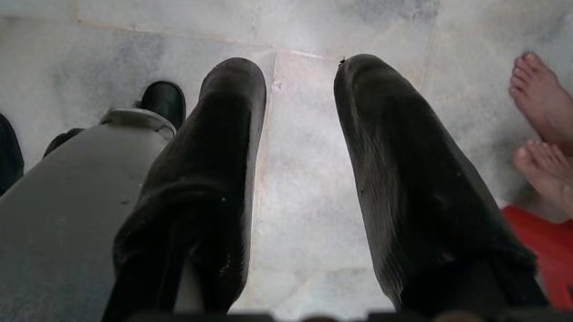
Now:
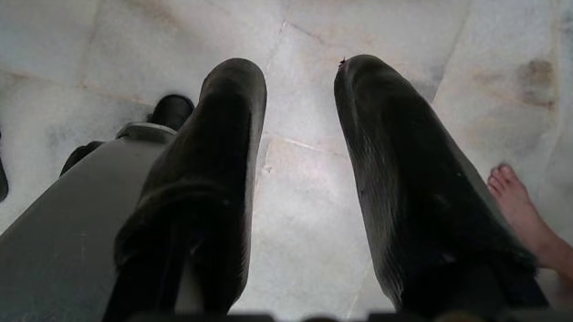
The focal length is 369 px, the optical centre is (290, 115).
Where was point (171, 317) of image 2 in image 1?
on the gripper
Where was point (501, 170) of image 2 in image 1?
[525, 58]
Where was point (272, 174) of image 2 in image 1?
[283, 90]
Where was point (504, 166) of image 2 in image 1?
[528, 54]
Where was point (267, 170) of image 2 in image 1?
[278, 86]
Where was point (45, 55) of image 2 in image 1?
out of view
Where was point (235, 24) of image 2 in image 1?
out of view
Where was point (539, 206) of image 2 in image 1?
[572, 95]
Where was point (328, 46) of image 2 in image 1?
out of view
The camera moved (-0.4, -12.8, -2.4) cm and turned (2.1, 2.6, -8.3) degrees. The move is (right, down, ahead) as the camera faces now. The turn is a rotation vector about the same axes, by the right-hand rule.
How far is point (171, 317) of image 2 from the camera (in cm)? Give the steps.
In image 1: it moves with the camera, so can't triangulate
Depth ≈ 5.8 cm
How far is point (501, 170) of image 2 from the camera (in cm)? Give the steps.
In image 1: (525, 58)
Lens distortion: small
With the camera's turn undone = (525, 58) rotated by (-2.1, -2.6, 8.3) degrees = (506, 105)
Parallax in y = 105 - 170 = -65 px
Pixels from centre = 105 - 115 = -10 px
Depth = (focal length × move down - pixels from centre × move ahead) / parallax = (369 × (-12.8) - (-10) × (-2.4)) / (-65) = (-4723.2 - 24) / (-65) = -4747.2 / (-65) = 73.0 cm
